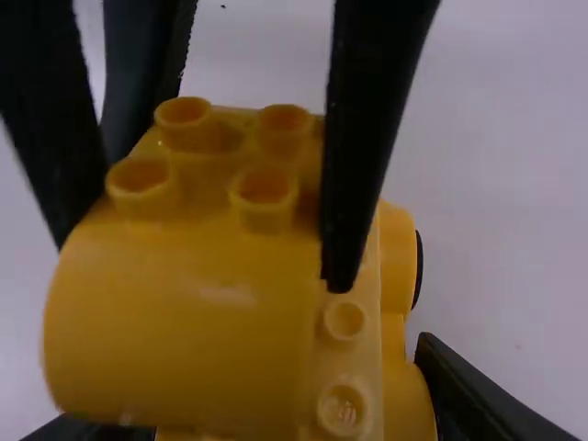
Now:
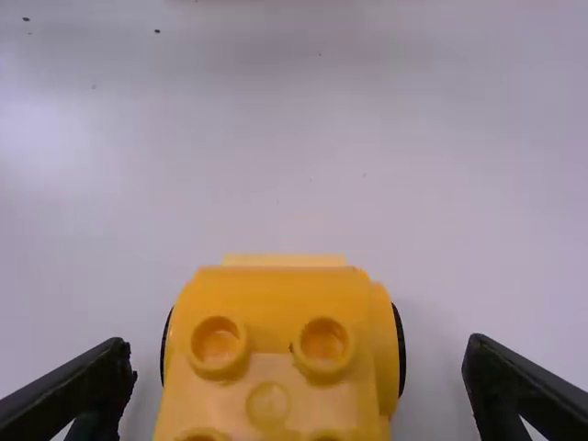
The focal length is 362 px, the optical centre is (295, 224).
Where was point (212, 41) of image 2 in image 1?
[274, 18]
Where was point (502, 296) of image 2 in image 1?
[545, 268]
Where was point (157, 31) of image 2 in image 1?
[222, 7]
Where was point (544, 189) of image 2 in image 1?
out of view
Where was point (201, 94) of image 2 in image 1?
[261, 64]
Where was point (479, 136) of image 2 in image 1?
[534, 120]
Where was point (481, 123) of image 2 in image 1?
[538, 109]
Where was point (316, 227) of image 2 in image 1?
hidden
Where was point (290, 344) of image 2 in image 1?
moved
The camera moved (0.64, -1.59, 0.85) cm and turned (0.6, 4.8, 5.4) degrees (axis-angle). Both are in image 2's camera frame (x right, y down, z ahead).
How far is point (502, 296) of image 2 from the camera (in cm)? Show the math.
Match in image 1: (545, 268)
Lens distortion: small
Without the rotation = (545, 268) rotated by (-0.6, -4.8, -5.4) degrees = (506, 248)
Shift in y = 248 - 296 = -48 px
Pixels from centre = 248 - 224 = 24 px
Depth = (focal length * move down - pixels from centre * move ahead) / shift = (362 * (-1.59) - 24 * 0.85) / (-48) = (-575.58 - 20.4) / (-48) = -595.98 / (-48) = 12.4 cm
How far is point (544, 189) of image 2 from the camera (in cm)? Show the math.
Match in image 1: out of view, so can't triangulate
Estimated depth ~ 15.5 cm
